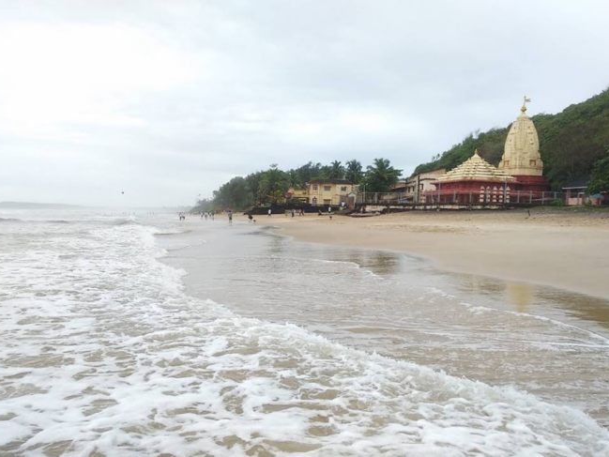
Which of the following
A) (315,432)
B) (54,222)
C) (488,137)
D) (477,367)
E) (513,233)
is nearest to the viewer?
(315,432)

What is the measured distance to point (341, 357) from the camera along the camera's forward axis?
4594 millimetres

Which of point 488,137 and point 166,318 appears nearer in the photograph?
point 166,318

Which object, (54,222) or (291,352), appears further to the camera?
(54,222)

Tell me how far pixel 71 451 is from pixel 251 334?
107 inches

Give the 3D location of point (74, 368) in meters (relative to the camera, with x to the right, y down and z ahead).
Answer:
(-2.40, 1.46, 4.31)

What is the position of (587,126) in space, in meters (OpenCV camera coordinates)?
(27.30, -9.85, 40.31)

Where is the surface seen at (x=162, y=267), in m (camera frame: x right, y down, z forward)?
(-3.97, 1.11, 11.62)

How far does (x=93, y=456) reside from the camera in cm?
280

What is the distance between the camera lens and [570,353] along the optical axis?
184 inches

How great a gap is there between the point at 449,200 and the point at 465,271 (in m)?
30.7

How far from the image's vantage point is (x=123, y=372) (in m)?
4.23

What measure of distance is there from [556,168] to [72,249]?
44.5m

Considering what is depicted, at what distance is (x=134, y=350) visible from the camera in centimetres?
488

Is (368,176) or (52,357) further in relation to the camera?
(368,176)

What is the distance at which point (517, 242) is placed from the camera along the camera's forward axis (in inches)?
609

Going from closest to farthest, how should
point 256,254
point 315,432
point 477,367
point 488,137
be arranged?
point 315,432 < point 477,367 < point 256,254 < point 488,137

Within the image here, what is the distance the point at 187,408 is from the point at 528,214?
3097 cm

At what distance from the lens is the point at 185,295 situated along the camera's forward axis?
8.03 meters

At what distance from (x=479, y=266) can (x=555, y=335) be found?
20.2ft

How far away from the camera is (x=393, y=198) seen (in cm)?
4485

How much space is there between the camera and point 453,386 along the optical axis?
3.83m

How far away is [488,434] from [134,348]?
3866mm
